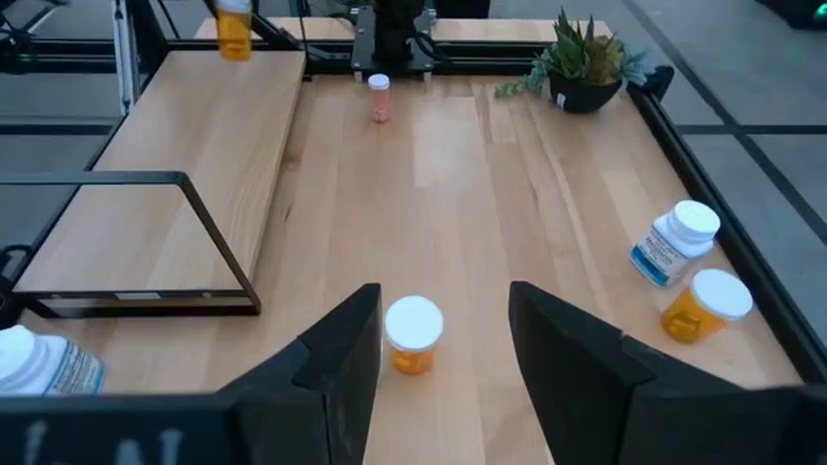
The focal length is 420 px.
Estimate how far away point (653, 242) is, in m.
0.410
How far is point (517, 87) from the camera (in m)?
0.640
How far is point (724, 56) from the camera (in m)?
2.533
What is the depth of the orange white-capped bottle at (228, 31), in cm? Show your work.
Physical size: about 3.8 cm
Edge pixels: (217, 31), (250, 31)
Apparent size = 250 - 217 = 33 px
Distance = focal length * physical size / apparent size = 420 * 3.8 / 33 = 48.4 cm
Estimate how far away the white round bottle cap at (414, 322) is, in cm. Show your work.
Physical size: about 4.4 cm
Edge pixels: (414, 296), (414, 351)
Apparent size = 351 - 296 = 55 px
Distance = focal length * physical size / apparent size = 420 * 4.4 / 55 = 33.6 cm
